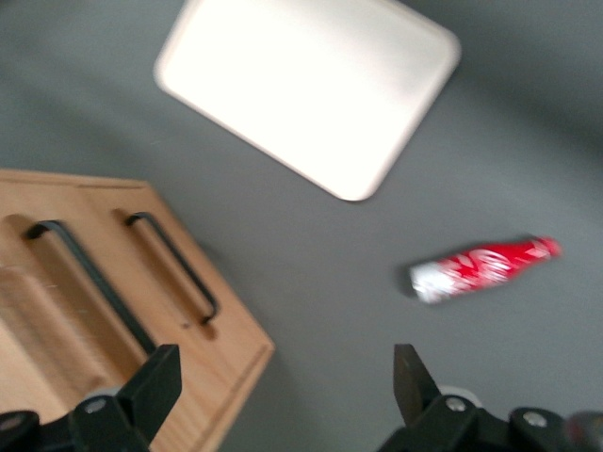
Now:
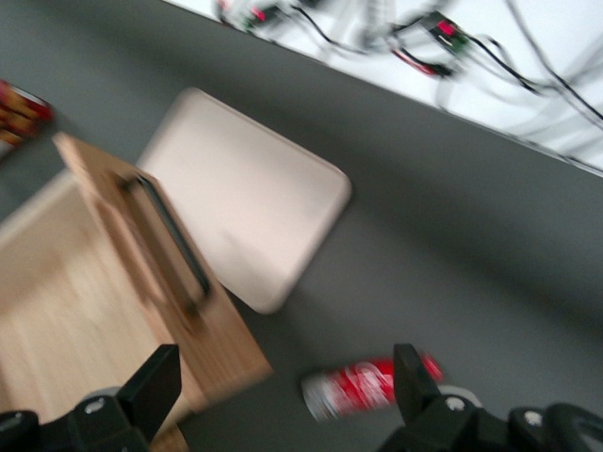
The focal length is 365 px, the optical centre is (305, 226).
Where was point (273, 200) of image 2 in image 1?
[362, 72]
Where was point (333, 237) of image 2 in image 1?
[437, 115]
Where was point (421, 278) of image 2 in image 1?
[539, 156]
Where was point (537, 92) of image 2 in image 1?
out of view
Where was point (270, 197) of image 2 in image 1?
[358, 69]
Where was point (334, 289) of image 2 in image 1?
[440, 174]
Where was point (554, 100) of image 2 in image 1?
out of view
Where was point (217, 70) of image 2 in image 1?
out of view
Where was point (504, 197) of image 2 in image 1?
out of view
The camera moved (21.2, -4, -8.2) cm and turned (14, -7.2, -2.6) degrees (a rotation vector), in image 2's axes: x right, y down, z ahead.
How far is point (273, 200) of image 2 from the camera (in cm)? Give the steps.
Match in image 1: (362, 72)
Lens distortion: small
With the camera's turn undone = (362, 72) rotated by (-14, 7.2, 2.6) degrees = (410, 170)
Parallax in x = 410 - 273 = 137 px
Pixels from centre = 410 - 305 = 105 px
Depth = (focal length × move right - pixels from centre × move ahead) / parallax = (365 × 21.2 - 105 × (-8.2)) / 137 = (7738 - (-861)) / 137 = 8599 / 137 = 62.8 cm
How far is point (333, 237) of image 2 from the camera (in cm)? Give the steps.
Match in image 1: (437, 115)
Lens distortion: small
With the camera's turn undone = (437, 115) rotated by (-14, 7.2, 2.6) degrees = (488, 211)
Parallax in x = 488 - 333 = 155 px
Pixels from centre = 488 - 305 = 183 px
Depth = (focal length × move right - pixels from centre × move ahead) / parallax = (365 × 21.2 - 183 × (-8.2)) / 155 = (7738 - (-1500.6)) / 155 = 9238.6 / 155 = 59.6 cm
